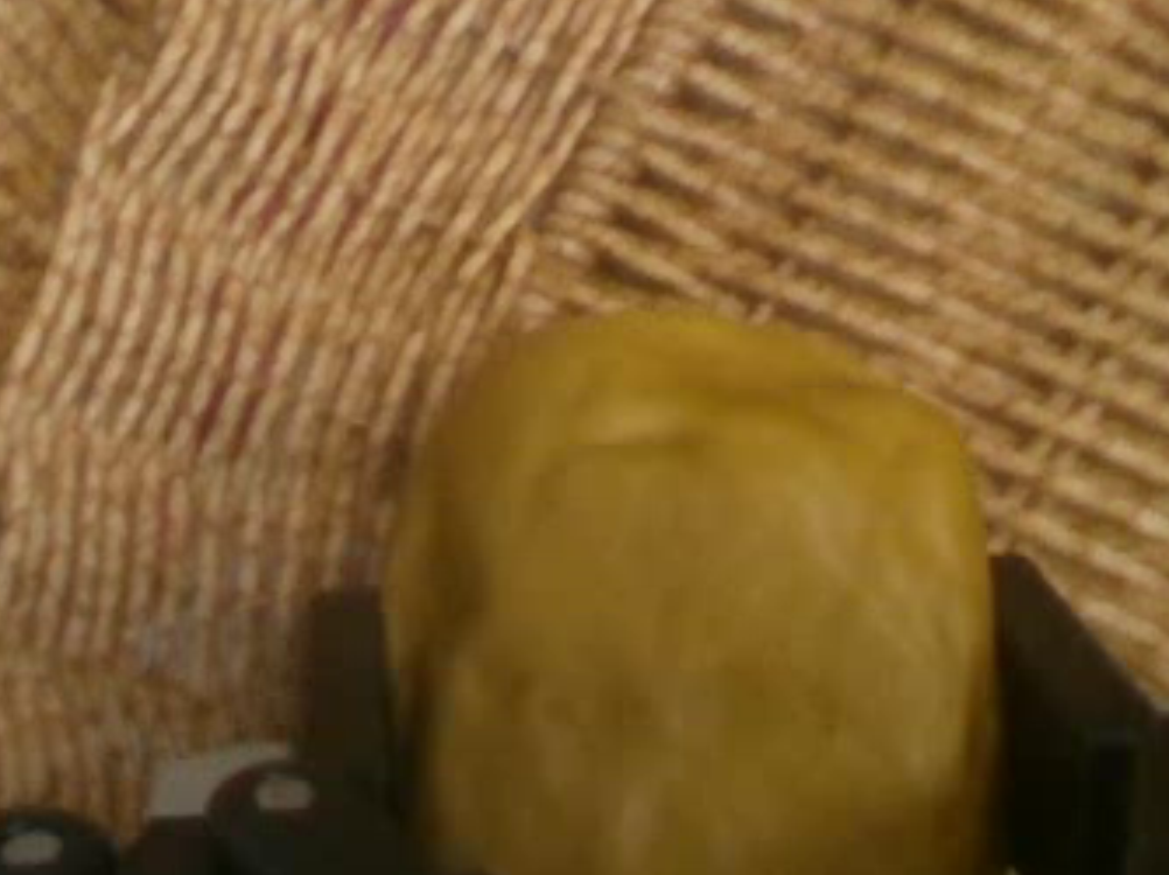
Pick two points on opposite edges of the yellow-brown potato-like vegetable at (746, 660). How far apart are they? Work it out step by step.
Physical span ≈ 4.6 cm
Edge pixels: (391, 668), (996, 655)
Span in pixels = √((996 − 391)² + (668 − 655)²) = 605 px
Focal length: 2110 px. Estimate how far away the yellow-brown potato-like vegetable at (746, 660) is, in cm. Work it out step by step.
Distance from the camera = focal length × physical span ÷ span in pixels = 2110 × 4.6 ÷ 605 = 16.0 cm
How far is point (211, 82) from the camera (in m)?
0.215
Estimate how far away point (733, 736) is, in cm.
15.4
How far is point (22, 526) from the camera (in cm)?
20.5
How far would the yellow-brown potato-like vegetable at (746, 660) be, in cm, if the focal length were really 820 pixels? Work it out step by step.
Distance from the camera = focal length × physical span ÷ span in pixels = 820 × 4.6 ÷ 605 = 6.2 cm
